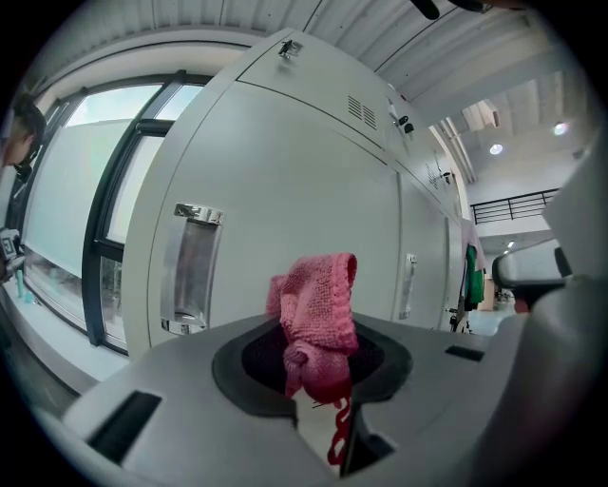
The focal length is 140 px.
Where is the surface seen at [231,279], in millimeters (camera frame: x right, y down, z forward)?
(-60, 31, 107)

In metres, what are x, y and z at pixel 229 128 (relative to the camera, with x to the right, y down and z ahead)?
(-0.076, -0.113, 0.112)

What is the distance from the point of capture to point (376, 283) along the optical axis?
174 mm

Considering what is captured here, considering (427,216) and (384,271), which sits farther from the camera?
(427,216)

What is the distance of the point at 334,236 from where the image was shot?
0.151m

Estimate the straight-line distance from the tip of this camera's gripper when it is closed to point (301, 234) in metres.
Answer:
0.067

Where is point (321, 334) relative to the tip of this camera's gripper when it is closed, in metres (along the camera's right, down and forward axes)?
(0.001, -0.003, -0.041)

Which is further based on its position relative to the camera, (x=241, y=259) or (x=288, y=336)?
(x=241, y=259)

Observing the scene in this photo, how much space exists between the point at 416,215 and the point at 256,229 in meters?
0.288

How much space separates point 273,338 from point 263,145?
16.6cm

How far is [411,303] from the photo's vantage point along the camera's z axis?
0.212m

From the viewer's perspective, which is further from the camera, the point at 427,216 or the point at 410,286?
the point at 427,216

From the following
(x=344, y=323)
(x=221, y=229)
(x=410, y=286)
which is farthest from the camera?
(x=410, y=286)

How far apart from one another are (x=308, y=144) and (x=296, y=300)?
0.162m

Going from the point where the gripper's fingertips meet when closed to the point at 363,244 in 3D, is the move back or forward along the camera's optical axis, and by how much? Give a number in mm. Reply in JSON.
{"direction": "forward", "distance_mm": 58}

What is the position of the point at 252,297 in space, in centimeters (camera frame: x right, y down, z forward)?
(-4.5, 4.7, 11.3)

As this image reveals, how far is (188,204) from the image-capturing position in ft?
0.316

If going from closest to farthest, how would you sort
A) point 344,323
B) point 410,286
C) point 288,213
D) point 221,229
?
1. point 344,323
2. point 221,229
3. point 288,213
4. point 410,286

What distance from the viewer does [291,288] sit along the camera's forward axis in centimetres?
9.8

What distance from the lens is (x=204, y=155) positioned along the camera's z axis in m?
0.102

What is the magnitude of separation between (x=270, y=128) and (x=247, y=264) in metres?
0.143

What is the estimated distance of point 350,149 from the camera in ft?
0.572

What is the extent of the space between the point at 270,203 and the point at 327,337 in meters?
0.112

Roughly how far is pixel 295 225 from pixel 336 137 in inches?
5.53

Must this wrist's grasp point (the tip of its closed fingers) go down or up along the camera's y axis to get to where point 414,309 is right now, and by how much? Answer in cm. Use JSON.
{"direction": "down", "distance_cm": 7.6}

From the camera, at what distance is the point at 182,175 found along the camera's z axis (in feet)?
0.309

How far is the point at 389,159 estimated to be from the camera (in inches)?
8.54
